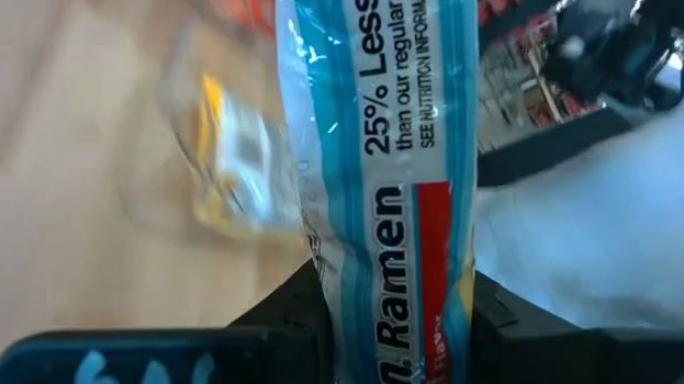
> Looking at this photo, what's the depth of the spot at pixel <100, 192>? Answer in cm. No need to be exact. Answer in JSON.
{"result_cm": 24}
> Which one is closer up, the spot at pixel <246, 222> or the spot at pixel <282, 288>? Answer in JSON.
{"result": "spot at pixel <282, 288>"}
> Which one is deeper in the image, the spot at pixel <147, 285> or the spot at pixel <302, 157>? Answer in JSON.
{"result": "spot at pixel <147, 285>"}
> Looking at this photo, is the spot at pixel <78, 206> farther from the camera than the spot at pixel <414, 167>? Answer in JSON.
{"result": true}
> Estimate the true distance between the spot at pixel <246, 222> and the spot at pixel <302, 157>. Answer in cm. No need to be exact. Answer in JSON.
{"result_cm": 24}
> How far apart are the spot at pixel <414, 167> and the spot at pixel <147, 285> in real space, point to point? Answer in cm. No need to be exact. Answer in JSON.
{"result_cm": 25}
> Estimate how far the spot at pixel <78, 206> lies from the spot at pixel <282, 288> in the physical scene. Answer in cm. No need to be exact. Answer in JSON.
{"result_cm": 22}
